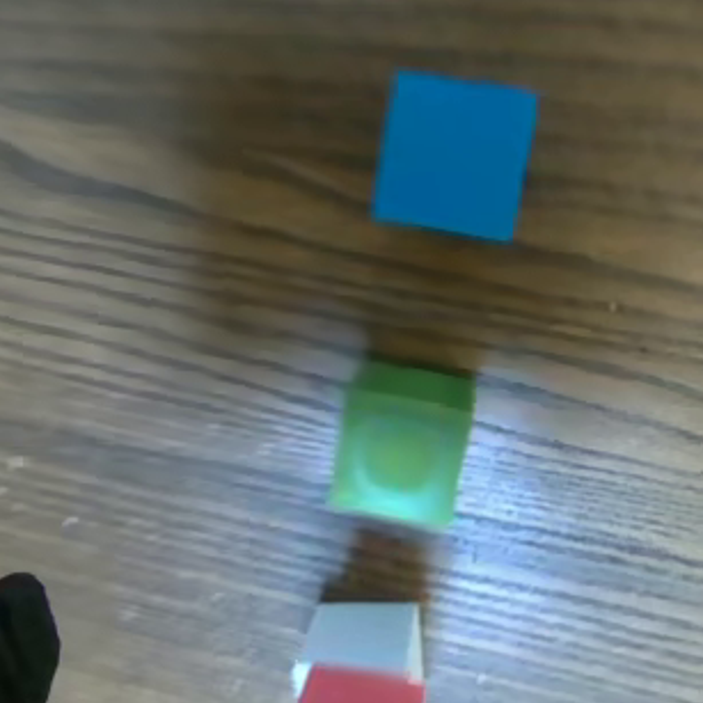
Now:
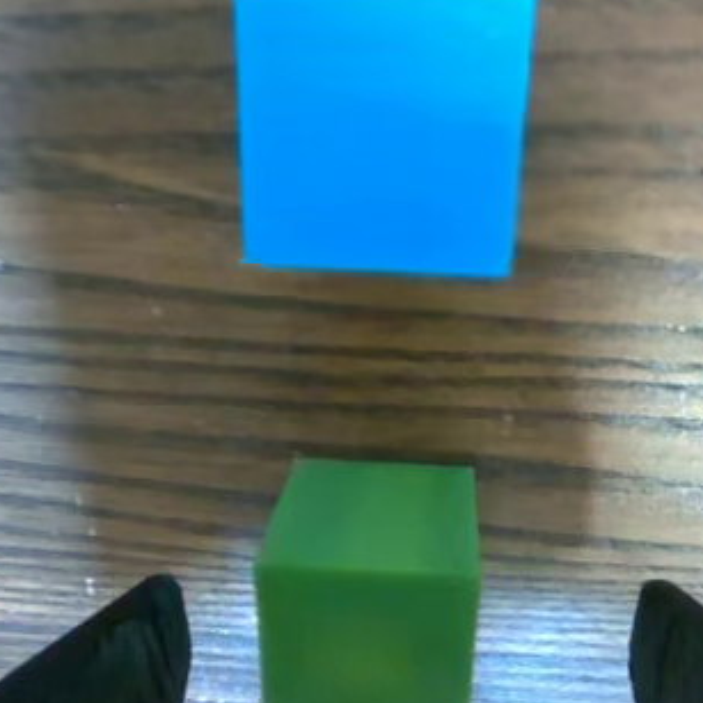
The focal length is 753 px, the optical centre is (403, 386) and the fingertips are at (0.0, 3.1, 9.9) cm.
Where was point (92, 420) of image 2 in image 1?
[243, 317]
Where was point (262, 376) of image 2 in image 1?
[355, 303]
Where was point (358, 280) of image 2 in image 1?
[422, 251]
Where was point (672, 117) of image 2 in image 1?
[617, 180]
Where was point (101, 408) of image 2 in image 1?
[251, 311]
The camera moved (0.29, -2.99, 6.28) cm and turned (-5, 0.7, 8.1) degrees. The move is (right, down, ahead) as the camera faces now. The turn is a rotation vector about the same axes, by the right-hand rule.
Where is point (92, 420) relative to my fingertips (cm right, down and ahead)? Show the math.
In image 1: (243, 317)
Lens distortion: small
With the camera's turn undone = (243, 317) rotated by (5, -0.7, -8.1) degrees = (219, 274)
Shift in y = 274 − 420 = -146 px
Pixels from centre = 274 − 386 = -112 px
Depth = (focal length × move down − pixels from centre × move ahead) ÷ shift = (753 × (-2.99) − (-112) × 6.28) ÷ (-146) = (-2251.47 − (-703.36)) ÷ (-146) = -1548.11 ÷ (-146) = 10.6 cm
Right of the camera = (x − centre x) × depth ÷ focal length = (92 − 403) × 10.6 ÷ 753 = -4.4 cm
Down from the camera = (y − centre y) × depth ÷ focal length = (420 − 386) × 10.6 ÷ 753 = 0.5 cm
From the fingertips = (right, down, depth) − fingertips = (-4.4, 0.5, 10.6) − (0.0, 3.1, 9.9) = (-4.4, -2.6, 0.7) cm
If I closed now, would that point be between the fingertips? no
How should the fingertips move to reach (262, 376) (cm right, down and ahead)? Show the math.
In image 1: (355, 303)
Lens distortion: small
With the camera's turn undone = (355, 303) rotated by (5, -0.7, -8.1) degrees = (329, 244)
Shift in y = 244 − 376 = -132 px
Pixels from centre = 244 − 386 = -142 px
Depth = (focal length × move down − pixels from centre × move ahead) ÷ shift = (753 × (-2.99) − (-142) × 6.28) ÷ (-132) = (-2251.47 − (-891.76)) ÷ (-132) = -1359.71 ÷ (-132) = 10.3 cm
Right of the camera = (x − centre x) × depth ÷ focal length = (262 − 403) × 10.3 ÷ 753 = -1.9 cm
Down from the camera = (y − centre y) × depth ÷ focal length = (376 − 386) × 10.3 ÷ 753 = -0.1 cm
From the fingertips = (right, down, depth) − fingertips = (-1.9, -0.1, 10.3) − (0.0, 3.1, 9.9) = (-1.9, -3.2, 0.4) cm
If I closed now, would that point be between the fingertips? no
